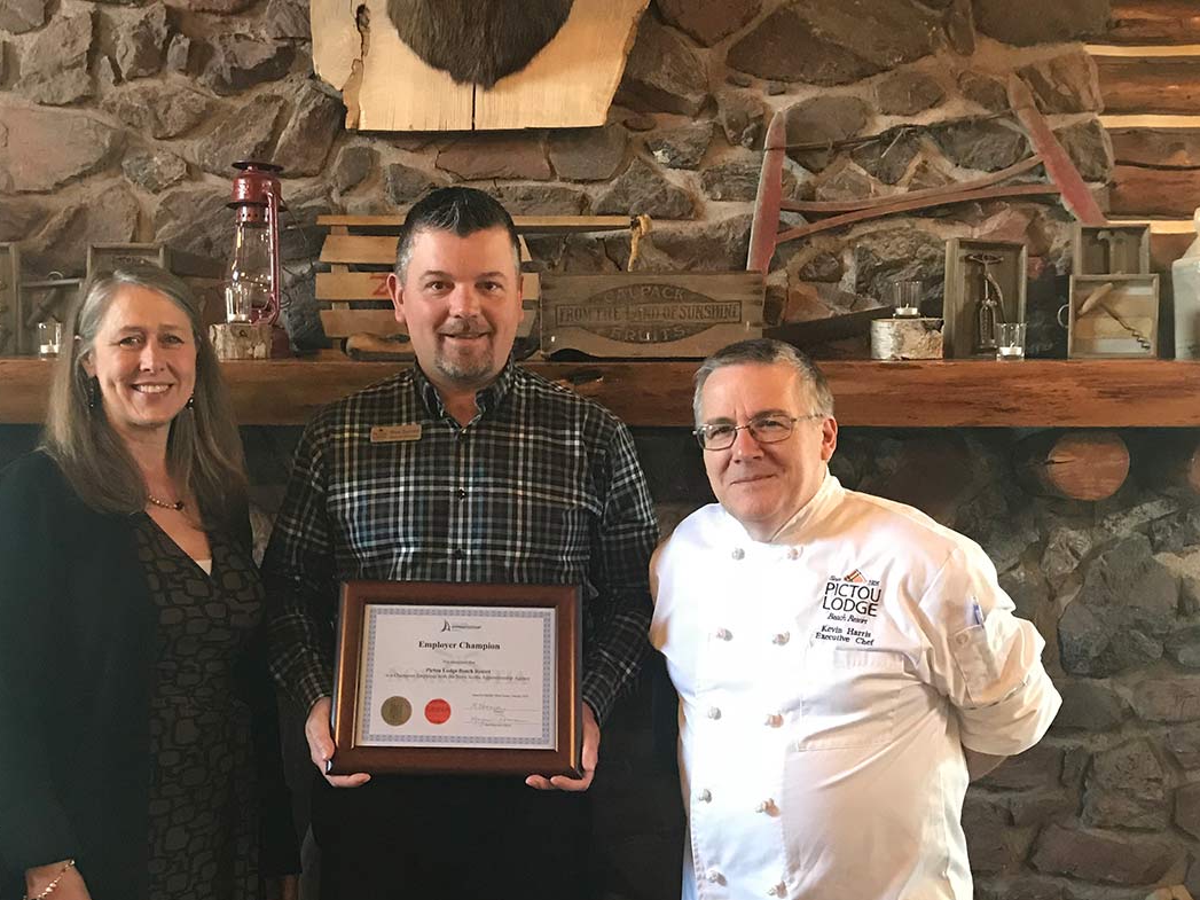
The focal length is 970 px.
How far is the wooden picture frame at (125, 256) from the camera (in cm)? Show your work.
Edges: (85, 262), (165, 256)
Actual span ≈ 18.3 cm
Span in pixels = √((165 − 85)² + (262 − 256)²) = 80 px
Distance = focal length × actual span / span in pixels = 970 × 18.3 / 80 = 221.9 cm
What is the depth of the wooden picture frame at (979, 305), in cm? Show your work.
Edges: (982, 239), (982, 357)
Actual span ≈ 26.1 cm
Span in pixels = 357 − 239 = 118 px
Distance = focal length × actual span / span in pixels = 970 × 26.1 / 118 = 214.6 cm
